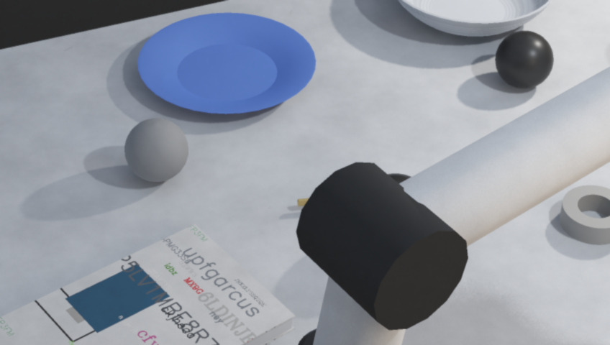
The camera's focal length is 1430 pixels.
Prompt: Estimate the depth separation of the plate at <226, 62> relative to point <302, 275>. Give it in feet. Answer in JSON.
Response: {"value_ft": 0.8}

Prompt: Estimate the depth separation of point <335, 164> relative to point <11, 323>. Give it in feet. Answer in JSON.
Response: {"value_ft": 0.6}

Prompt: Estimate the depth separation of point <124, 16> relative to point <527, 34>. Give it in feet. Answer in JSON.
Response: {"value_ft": 1.1}

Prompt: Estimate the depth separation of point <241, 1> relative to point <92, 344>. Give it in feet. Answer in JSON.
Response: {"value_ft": 1.4}

